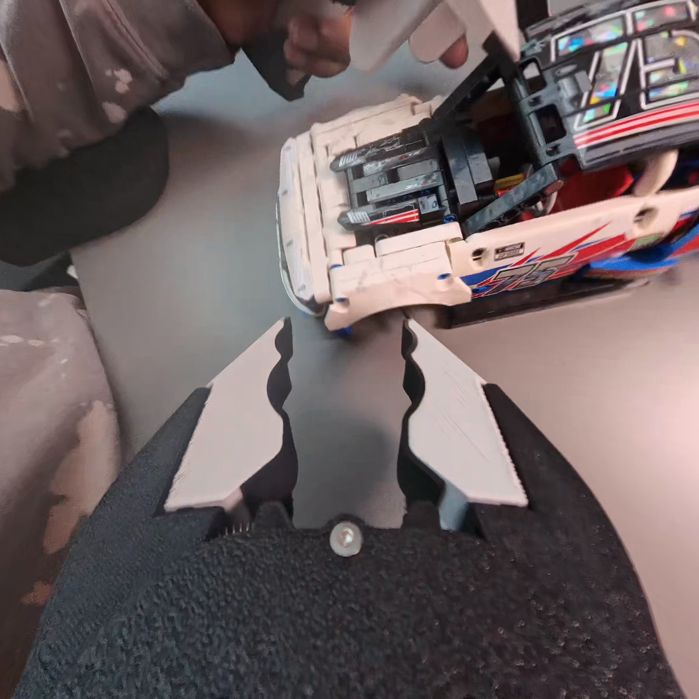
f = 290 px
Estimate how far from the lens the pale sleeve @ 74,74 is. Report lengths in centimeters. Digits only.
19.1
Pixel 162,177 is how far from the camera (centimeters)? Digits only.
24.1
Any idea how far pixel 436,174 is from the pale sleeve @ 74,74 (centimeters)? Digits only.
24.6
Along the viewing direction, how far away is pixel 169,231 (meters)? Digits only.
0.232
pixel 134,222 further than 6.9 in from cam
Yes
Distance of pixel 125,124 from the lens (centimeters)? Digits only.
24.4
